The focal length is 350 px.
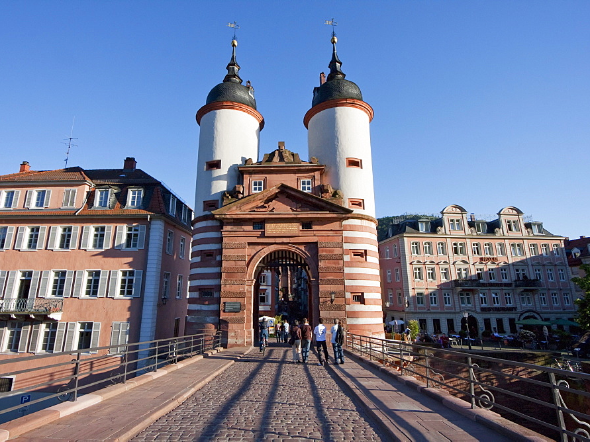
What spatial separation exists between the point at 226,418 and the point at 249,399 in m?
1.70

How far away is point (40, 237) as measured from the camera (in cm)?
2341

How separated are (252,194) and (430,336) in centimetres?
2409

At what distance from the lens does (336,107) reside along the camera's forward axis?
25212mm

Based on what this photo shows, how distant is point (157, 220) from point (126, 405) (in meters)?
17.7

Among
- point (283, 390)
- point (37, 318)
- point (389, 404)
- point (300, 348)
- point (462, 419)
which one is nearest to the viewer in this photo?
point (462, 419)

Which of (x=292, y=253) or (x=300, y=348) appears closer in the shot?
(x=300, y=348)

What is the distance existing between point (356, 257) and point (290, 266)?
22.2ft

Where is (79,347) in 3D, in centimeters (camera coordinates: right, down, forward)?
(-1378, 809, 2189)

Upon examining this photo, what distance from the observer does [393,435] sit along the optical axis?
5.86m

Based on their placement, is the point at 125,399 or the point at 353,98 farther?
the point at 353,98

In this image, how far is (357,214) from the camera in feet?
75.1

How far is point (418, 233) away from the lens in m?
41.6

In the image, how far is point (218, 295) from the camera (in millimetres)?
21323

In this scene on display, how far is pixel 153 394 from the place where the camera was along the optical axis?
8457 millimetres

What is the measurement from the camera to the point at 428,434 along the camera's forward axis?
18.8ft

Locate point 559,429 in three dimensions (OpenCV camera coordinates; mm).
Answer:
(3670, 2896, 4904)

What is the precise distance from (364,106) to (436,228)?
73.1 ft

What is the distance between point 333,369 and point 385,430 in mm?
6973

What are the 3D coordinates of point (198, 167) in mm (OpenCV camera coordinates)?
(-6899, -3879, 24805)

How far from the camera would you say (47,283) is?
74.2 feet

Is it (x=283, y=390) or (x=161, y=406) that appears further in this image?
(x=283, y=390)

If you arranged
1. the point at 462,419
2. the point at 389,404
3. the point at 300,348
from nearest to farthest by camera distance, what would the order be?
the point at 462,419, the point at 389,404, the point at 300,348
